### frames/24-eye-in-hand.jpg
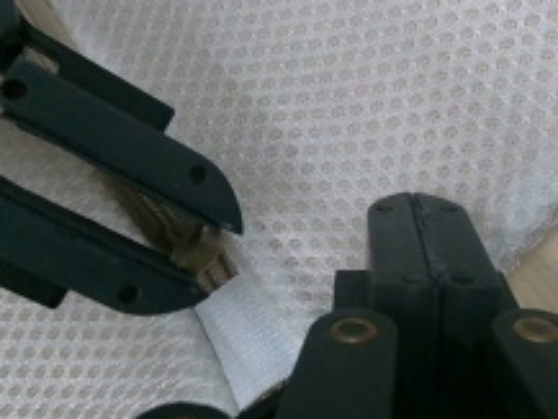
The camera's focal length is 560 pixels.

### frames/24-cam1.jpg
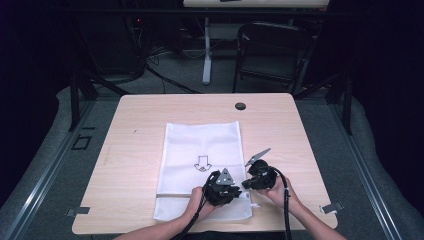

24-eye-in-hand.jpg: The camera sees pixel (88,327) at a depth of 12.5 cm.
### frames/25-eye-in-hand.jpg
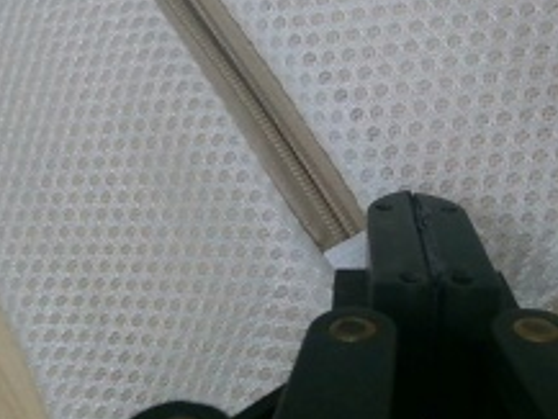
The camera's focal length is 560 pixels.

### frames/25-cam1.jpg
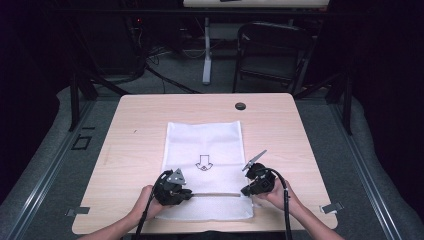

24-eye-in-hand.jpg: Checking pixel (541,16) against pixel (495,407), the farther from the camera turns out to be pixel (541,16).
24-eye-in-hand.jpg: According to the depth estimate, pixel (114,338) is 12.3 cm from the camera.
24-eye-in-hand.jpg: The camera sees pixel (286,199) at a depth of 11.5 cm.
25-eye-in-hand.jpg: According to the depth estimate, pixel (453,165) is 10.8 cm from the camera.
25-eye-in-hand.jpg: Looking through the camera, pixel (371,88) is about 11.5 cm away.
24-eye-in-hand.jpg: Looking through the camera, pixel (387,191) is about 10.7 cm away.
